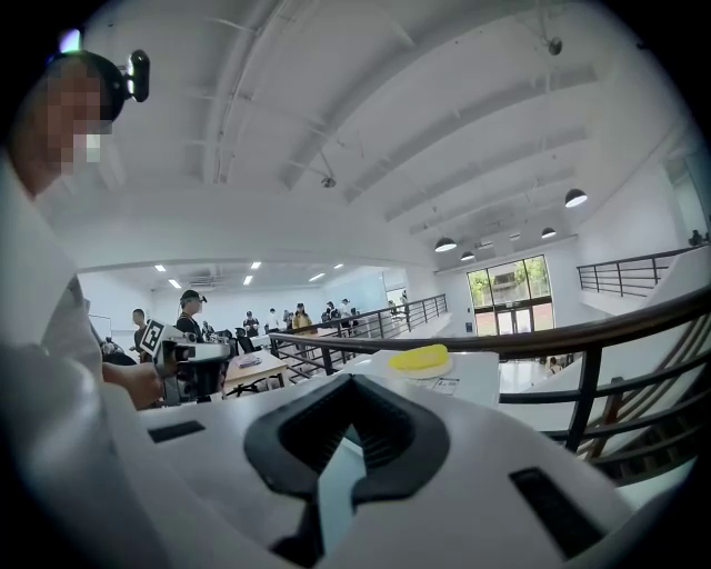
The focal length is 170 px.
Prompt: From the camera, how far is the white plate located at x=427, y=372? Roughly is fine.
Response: 0.4 metres

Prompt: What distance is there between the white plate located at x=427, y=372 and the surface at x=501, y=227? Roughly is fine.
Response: 6.7 metres

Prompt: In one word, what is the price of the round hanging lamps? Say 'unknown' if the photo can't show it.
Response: Unknown

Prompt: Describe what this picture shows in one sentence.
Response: A fisheye view from a gripper shows a bright white hall with dark railings, hanging lamps, a yellow object on a white surface, and several people in the background.

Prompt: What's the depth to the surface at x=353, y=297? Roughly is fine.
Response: 5.9 metres

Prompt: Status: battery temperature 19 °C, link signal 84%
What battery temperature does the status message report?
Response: 19 °C

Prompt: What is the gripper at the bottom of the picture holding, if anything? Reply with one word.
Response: Nothing

